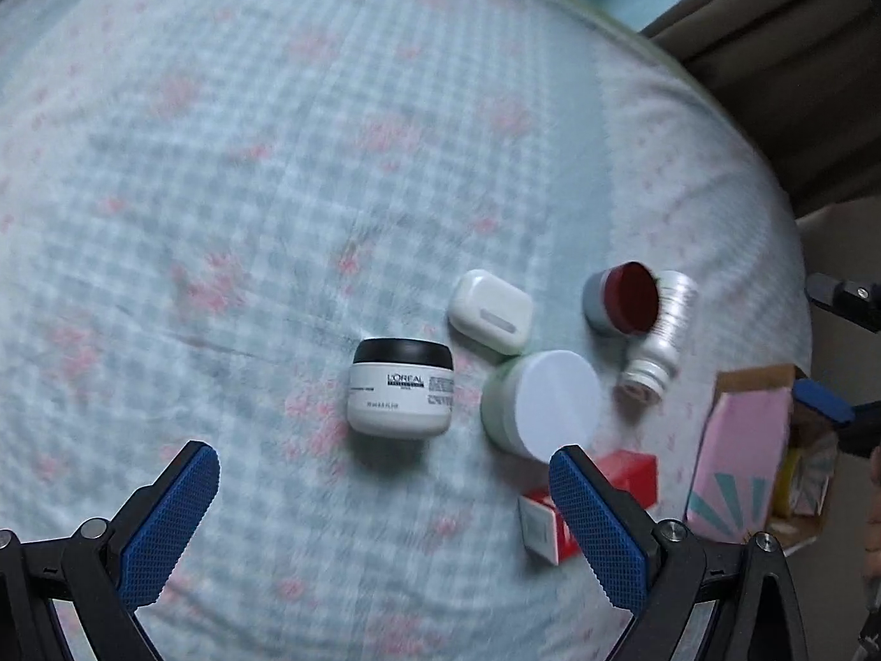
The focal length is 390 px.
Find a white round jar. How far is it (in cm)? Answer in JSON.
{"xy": [401, 380], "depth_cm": 18.6}
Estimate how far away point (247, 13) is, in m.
0.243
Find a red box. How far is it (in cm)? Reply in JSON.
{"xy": [627, 470], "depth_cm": 22.7}
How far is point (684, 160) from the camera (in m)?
0.332
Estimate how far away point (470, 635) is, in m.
0.219
